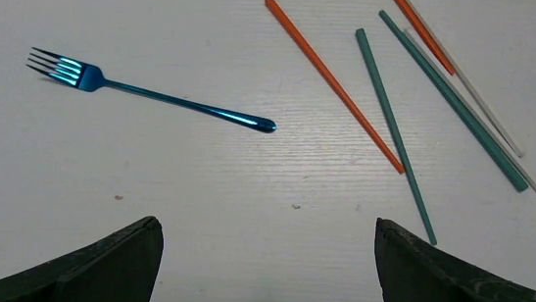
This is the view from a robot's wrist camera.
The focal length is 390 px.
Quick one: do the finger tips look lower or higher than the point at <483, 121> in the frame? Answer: The finger tips are lower in the frame.
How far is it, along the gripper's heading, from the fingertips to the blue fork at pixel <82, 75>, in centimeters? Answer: Still 19.8 centimeters.
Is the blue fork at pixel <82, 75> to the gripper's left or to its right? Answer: That's left.
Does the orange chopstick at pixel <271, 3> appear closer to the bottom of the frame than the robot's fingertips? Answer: No.
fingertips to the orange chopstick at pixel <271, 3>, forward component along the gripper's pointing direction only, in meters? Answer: About 0.248 meters, forward only.
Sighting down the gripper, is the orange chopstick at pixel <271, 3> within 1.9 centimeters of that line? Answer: No.
